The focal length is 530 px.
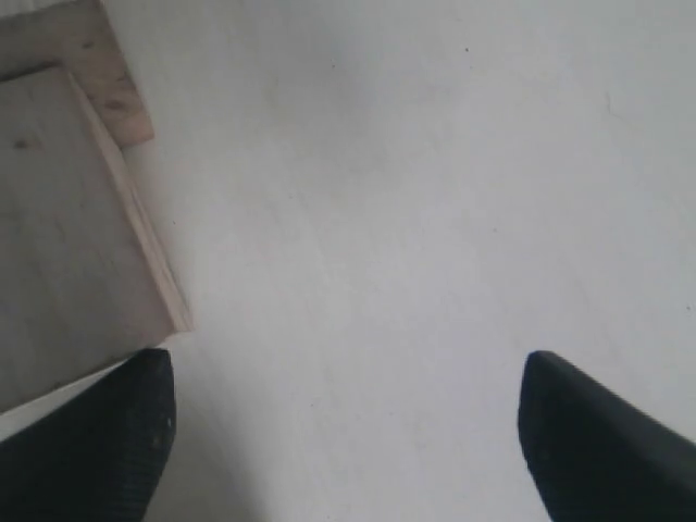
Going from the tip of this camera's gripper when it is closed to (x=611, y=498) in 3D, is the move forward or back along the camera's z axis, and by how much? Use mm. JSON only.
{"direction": "back", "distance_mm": 36}

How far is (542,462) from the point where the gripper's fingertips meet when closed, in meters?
0.043

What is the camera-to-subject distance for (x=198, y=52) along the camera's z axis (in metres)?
0.178

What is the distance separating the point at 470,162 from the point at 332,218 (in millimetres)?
54

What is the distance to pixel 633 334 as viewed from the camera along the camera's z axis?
193 mm

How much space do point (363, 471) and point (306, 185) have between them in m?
0.093

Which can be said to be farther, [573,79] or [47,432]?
[573,79]

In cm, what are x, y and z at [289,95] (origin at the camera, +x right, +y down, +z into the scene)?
(-1.9, -4.9, 18.1)

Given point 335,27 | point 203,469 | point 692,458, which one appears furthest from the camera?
point 335,27

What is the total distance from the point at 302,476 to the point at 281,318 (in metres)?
0.048

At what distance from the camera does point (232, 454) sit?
0.530 ft

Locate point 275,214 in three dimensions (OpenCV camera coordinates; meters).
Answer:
(-0.023, -0.008, 0.174)

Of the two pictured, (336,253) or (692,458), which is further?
(336,253)

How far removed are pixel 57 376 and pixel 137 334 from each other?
16mm

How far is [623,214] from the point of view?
0.199 meters

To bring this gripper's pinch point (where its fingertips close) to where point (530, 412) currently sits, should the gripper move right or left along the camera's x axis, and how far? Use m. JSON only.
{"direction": "right", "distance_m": 0.040}

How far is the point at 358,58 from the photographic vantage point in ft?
0.615

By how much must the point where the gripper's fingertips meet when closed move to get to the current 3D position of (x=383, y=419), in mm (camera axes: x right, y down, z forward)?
(12, 25, 51)

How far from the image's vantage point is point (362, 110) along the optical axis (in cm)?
18.5

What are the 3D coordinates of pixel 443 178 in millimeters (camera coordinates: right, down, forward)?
(34, -21, 187)

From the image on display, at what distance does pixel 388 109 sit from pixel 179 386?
0.372 feet

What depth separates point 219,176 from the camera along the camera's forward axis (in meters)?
0.173

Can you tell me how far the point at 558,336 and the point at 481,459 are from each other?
0.162 ft

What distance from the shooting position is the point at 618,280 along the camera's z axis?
19.5cm

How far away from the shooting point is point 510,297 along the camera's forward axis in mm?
185

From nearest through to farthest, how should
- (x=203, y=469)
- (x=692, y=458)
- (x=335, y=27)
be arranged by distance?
(x=692, y=458) → (x=203, y=469) → (x=335, y=27)

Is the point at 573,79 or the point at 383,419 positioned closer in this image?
the point at 383,419
